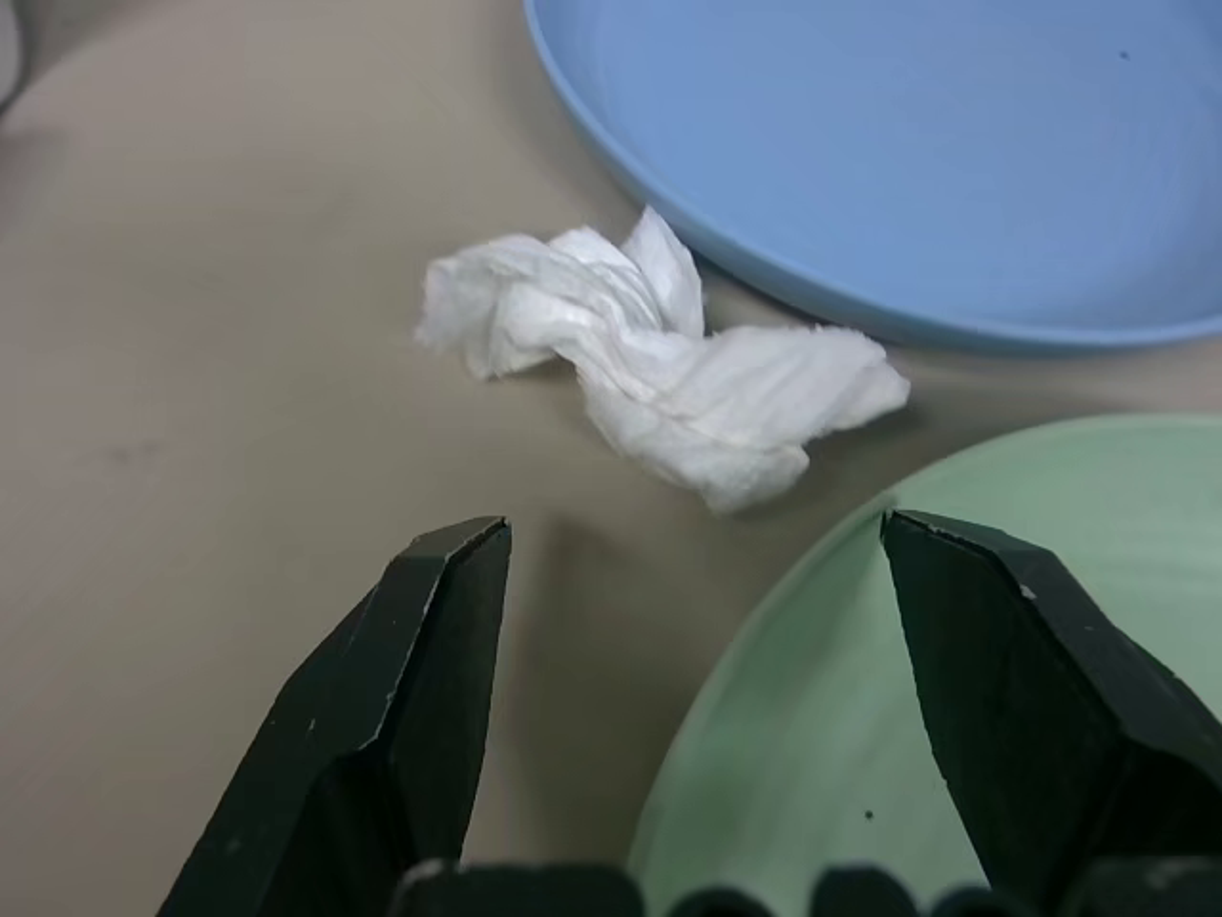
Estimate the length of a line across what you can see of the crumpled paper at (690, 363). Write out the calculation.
True size ~ 6.0 cm
Opposite edges: (478, 244), (819, 436)
Size in pixels = sqrt((819 - 478)**2 + (436 - 244)**2) = 391 px
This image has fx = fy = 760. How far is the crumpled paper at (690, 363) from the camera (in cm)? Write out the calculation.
Depth = focal length * true size / size in pixels = 760 * 6.0 / 391 = 11.7 cm
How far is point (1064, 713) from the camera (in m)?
0.066
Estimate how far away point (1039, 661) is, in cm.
6.9
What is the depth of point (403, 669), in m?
0.066
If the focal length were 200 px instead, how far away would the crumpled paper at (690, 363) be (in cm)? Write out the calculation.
Depth = focal length * true size / size in pixels = 200 * 6.0 / 391 = 3.1 cm
